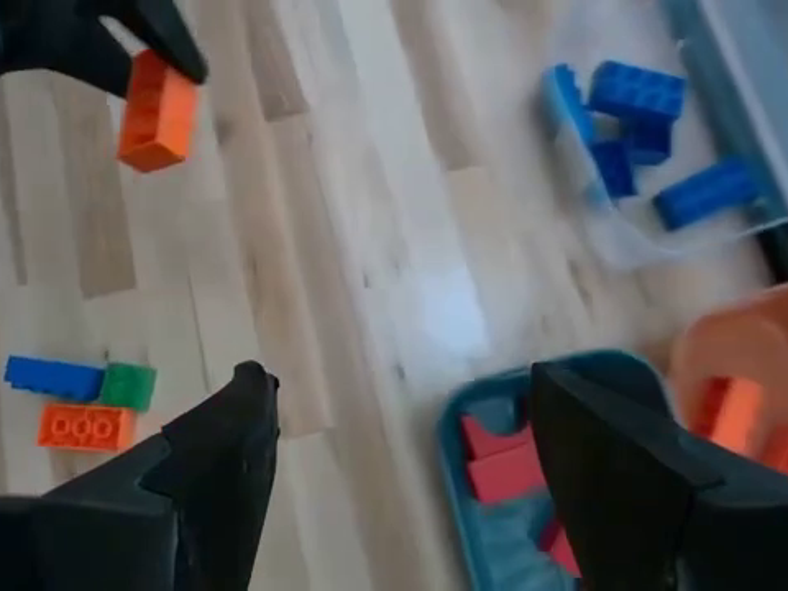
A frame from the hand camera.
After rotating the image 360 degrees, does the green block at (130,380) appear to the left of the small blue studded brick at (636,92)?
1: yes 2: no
1: yes
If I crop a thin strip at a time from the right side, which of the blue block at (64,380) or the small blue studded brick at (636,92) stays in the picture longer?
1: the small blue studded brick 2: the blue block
2: the blue block
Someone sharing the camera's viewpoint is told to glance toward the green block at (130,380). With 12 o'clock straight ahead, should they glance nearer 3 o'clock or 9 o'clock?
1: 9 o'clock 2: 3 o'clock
1: 9 o'clock
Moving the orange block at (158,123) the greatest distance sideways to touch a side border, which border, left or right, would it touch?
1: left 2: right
2: right
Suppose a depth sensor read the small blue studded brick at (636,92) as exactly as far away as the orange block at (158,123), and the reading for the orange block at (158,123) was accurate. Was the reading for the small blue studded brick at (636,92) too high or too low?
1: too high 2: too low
2: too low
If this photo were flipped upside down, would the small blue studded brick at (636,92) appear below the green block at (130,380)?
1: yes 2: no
1: yes
